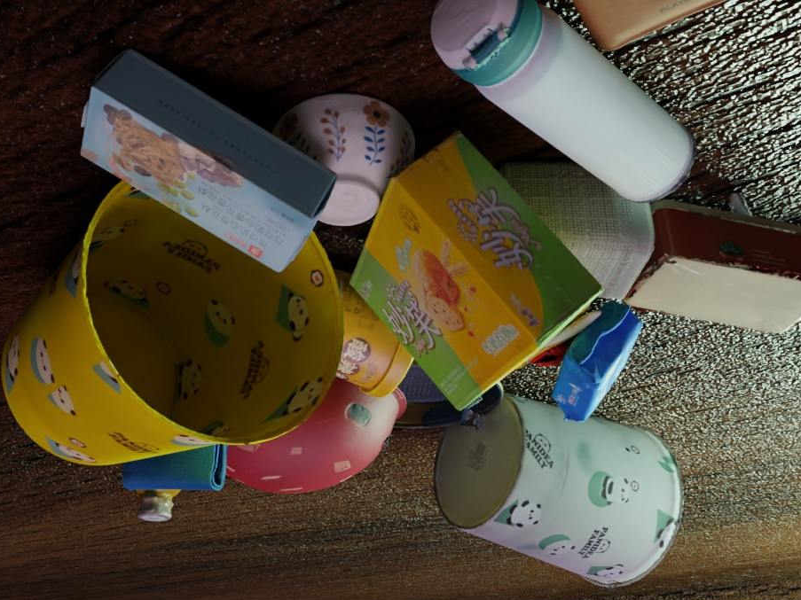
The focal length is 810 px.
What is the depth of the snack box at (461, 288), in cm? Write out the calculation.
Edge pixels: (390, 180), (542, 348)
Actual size ≈ 18.1 cm
Size in pixels = sqrt((542 - 390)^2 + (348 - 180)^2) = 227 px
Depth = focal length * actual size / size in pixels = 810 * 18.1 / 227 = 64.6 cm
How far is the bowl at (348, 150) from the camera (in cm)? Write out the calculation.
Edge pixels: (308, 99), (369, 220)
Actual size ≈ 10.5 cm
Size in pixels = sqrt((369 - 308)^2 + (220 - 99)^2) = 136 px
Depth = focal length * actual size / size in pixels = 810 * 10.5 / 136 = 62.5 cm
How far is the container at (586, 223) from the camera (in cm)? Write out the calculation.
Edge pixels: (509, 163), (620, 300)
Actual size ≈ 14.6 cm
Size in pixels = sqrt((620 - 509)^2 + (300 - 163)^2) = 176 px
Depth = focal length * actual size / size in pixels = 810 * 14.6 / 176 = 67.2 cm
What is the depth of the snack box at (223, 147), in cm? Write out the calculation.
Edge pixels: (90, 92), (314, 227)
Actual size ≈ 18.5 cm
Size in pixels = sqrt((314 - 90)^2 + (227 - 92)^2) = 262 px
Depth = focal length * actual size / size in pixels = 810 * 18.5 / 262 = 57.2 cm
